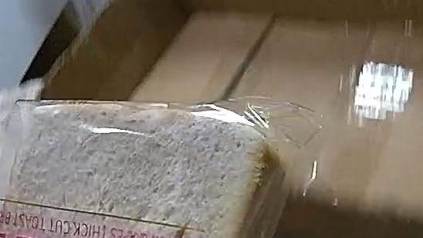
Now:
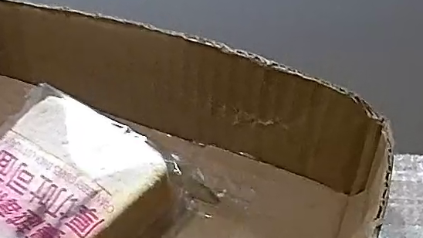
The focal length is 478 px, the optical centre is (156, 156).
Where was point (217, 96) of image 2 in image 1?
out of view
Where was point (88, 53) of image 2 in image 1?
out of view
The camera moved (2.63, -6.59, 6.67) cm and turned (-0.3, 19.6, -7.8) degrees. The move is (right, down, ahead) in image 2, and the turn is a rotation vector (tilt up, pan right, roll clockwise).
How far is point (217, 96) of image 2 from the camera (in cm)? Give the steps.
Match in image 1: out of view, so can't triangulate
Estimated depth ≈ 22.5 cm
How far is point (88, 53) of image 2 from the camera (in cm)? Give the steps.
Match in image 1: out of view, so can't triangulate
Estimated depth ≈ 25.1 cm
